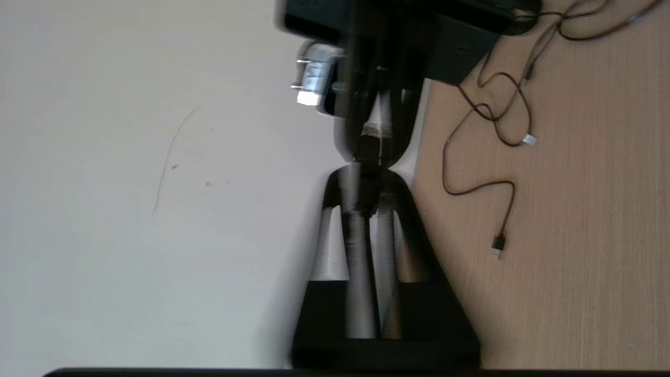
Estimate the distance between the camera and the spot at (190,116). roughly 46.0 centimetres
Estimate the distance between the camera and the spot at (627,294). roughly 29.2 centimetres
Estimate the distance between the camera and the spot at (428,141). roughly 60.1 centimetres
